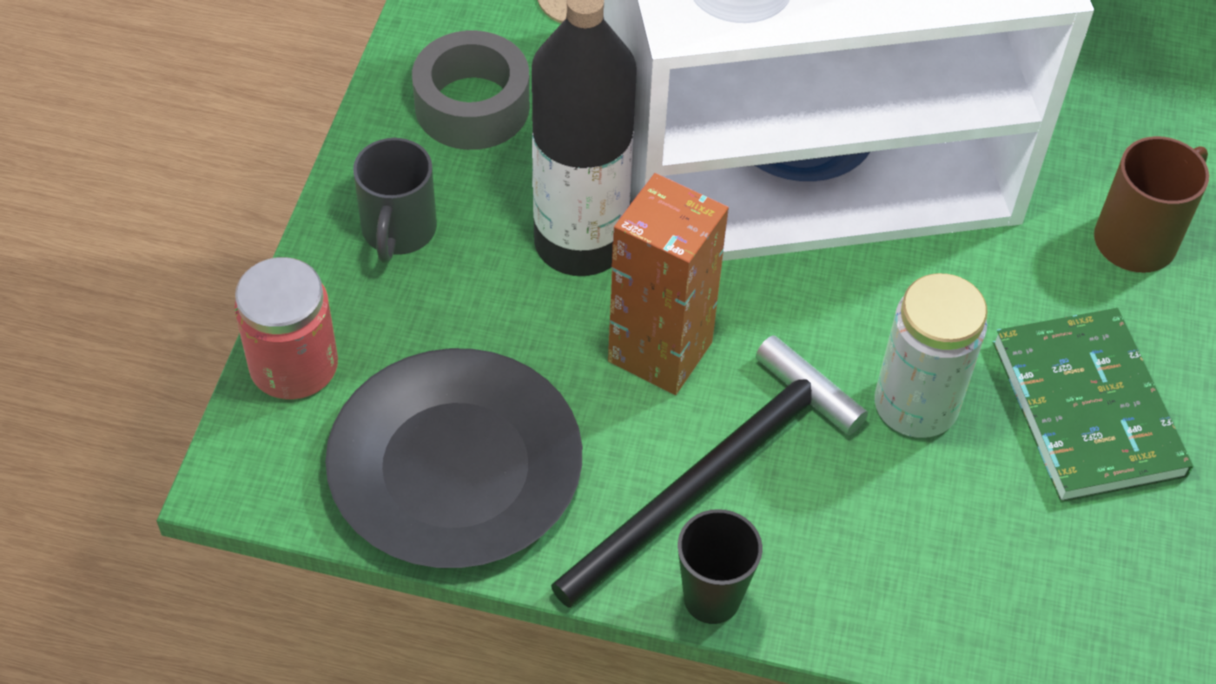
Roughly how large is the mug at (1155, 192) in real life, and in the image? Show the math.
Actual size ≈ 12.7 cm
Endpoints: (1126, 269), (1176, 139)
Size in the image = sqrt((1176 - 1126)^2 + (269 - 139)^2) = 139 px
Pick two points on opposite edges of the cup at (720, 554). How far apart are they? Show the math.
Actual size ≈ 9.4 cm
Endpoints: (715, 510), (728, 620)
Size in the image = sqrt((728 - 715)^2 + (620 - 510)^2) = 111 px
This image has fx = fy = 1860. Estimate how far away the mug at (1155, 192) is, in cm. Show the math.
Distance from the camera = focal length * actual size / size in the image = 1860 * 12.7 / 139 = 169.9 cm
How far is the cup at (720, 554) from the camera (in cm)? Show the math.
Distance from the camera = focal length * actual size / size in the image = 1860 * 9.4 / 111 = 157.5 cm
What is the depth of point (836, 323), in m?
1.694
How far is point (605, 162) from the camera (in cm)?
159.1
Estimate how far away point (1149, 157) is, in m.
1.715
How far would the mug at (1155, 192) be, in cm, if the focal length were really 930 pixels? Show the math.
Distance from the camera = focal length * actual size / size in the image = 930 * 12.7 / 139 = 85.0 cm
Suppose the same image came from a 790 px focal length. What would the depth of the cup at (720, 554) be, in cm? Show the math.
Distance from the camera = focal length * actual size / size in the image = 790 * 9.4 / 111 = 66.9 cm
